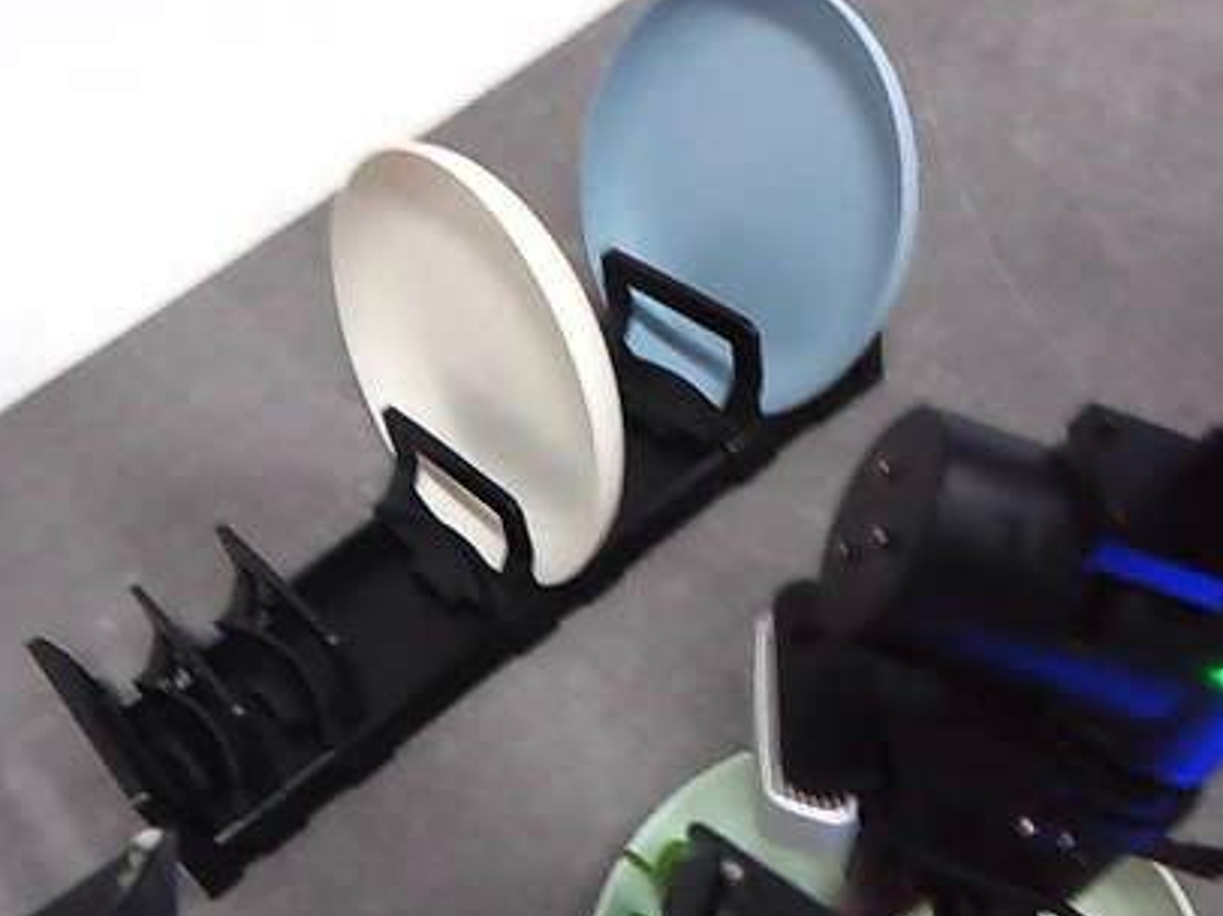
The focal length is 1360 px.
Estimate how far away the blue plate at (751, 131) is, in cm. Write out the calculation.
True span ≈ 14.3 cm
Opposite edges: (675, 274), (874, 36)
Span in pixels = sqrt((874 - 675)^2 + (274 - 36)^2) = 310 px
Distance = focal length * true span / span in pixels = 1360 * 14.3 / 310 = 62.7 cm
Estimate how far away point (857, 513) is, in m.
0.34
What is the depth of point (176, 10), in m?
0.81
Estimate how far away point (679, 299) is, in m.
0.64
